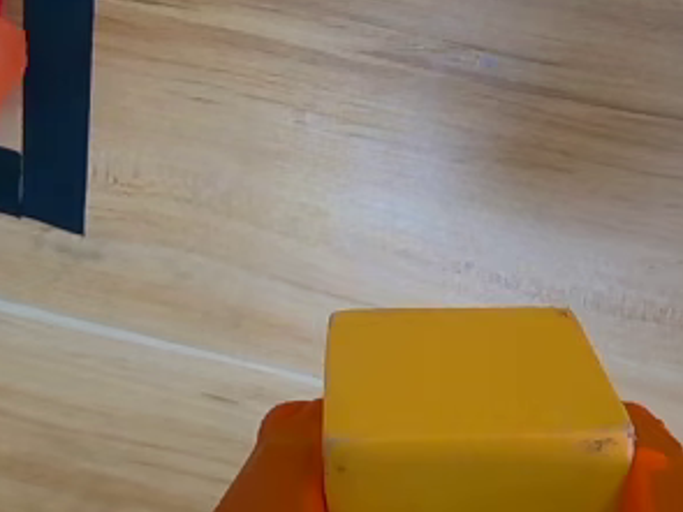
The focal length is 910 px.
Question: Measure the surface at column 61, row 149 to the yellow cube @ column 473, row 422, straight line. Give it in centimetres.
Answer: approx. 18.8 centimetres

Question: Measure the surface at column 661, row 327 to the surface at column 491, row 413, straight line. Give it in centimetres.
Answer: approx. 14.3 centimetres

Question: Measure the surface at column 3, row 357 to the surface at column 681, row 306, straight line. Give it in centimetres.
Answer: approx. 20.9 centimetres

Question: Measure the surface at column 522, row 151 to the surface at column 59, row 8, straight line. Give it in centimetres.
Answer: approx. 12.9 centimetres

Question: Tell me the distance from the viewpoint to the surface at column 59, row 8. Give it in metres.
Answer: approx. 0.259 metres

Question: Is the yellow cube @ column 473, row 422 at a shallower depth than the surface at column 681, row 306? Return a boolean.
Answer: true

